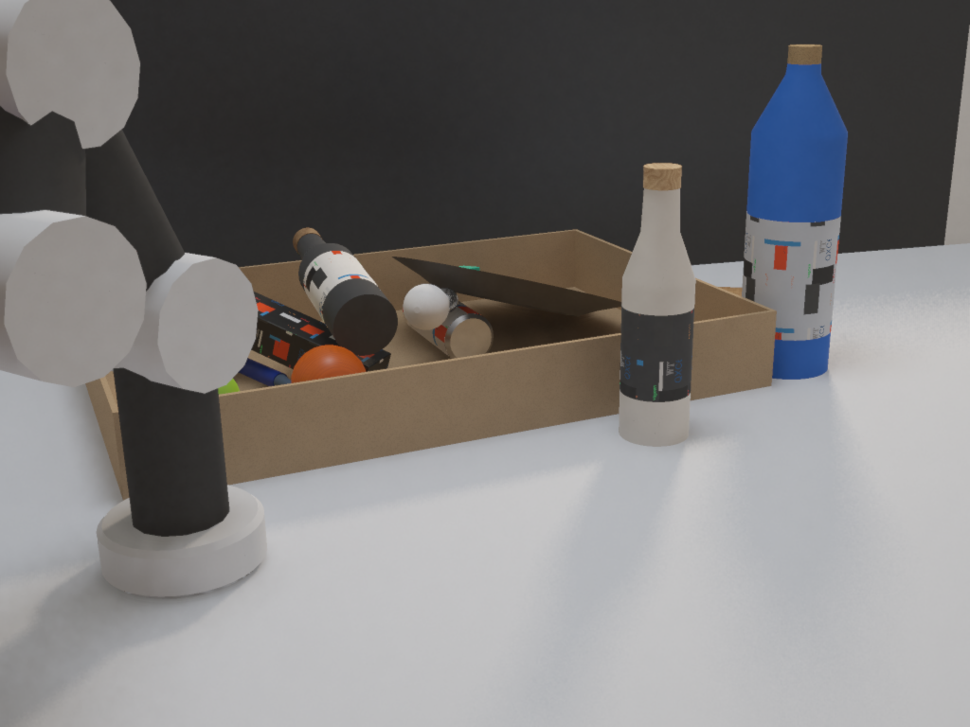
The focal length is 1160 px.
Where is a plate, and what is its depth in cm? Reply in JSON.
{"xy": [509, 289], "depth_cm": 113.7}
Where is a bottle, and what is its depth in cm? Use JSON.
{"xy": [344, 294], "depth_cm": 103.1}
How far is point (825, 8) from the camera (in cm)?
169.0
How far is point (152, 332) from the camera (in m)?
0.684
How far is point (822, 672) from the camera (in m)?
0.660
